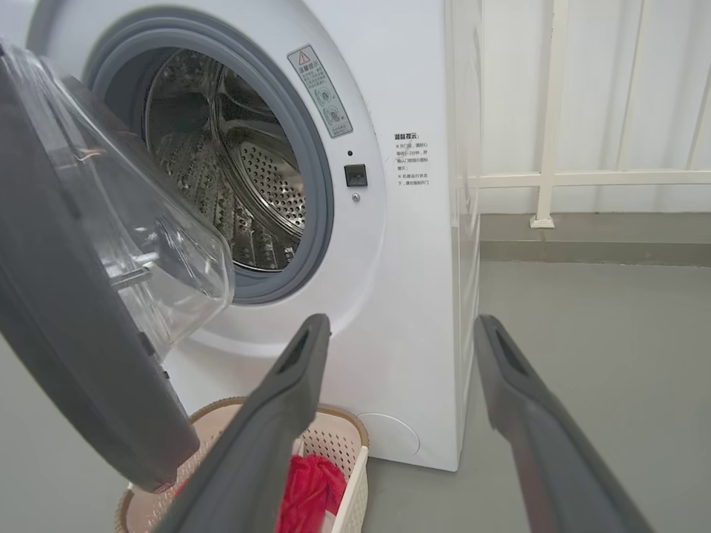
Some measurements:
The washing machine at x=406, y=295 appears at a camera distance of 16.0 in.
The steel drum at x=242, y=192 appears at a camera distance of 35.1 in.
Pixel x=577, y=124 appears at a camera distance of 44.5 in.
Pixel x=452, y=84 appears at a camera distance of 12.9 in.
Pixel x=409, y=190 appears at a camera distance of 13.9 in.
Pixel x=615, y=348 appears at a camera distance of 28.6 in.
